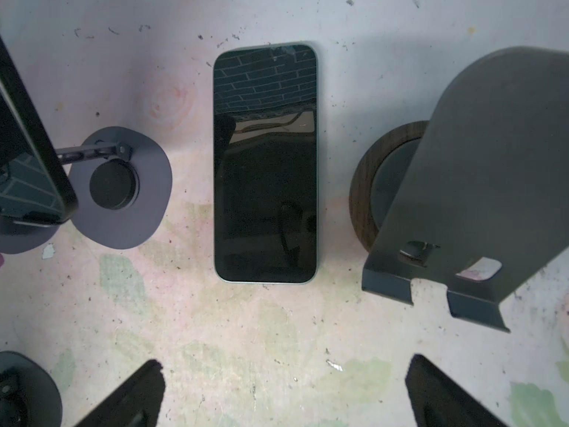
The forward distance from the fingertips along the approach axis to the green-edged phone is 107 mm.
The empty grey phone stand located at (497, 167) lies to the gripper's right.
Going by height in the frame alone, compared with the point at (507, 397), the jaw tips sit higher.
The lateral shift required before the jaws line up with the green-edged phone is 9 mm left.
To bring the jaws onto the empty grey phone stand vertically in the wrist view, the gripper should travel 66 mm up.
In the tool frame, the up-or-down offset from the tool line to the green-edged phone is 47 mm up.
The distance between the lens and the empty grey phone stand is 87 mm.
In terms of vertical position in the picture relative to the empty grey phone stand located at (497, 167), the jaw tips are further down.
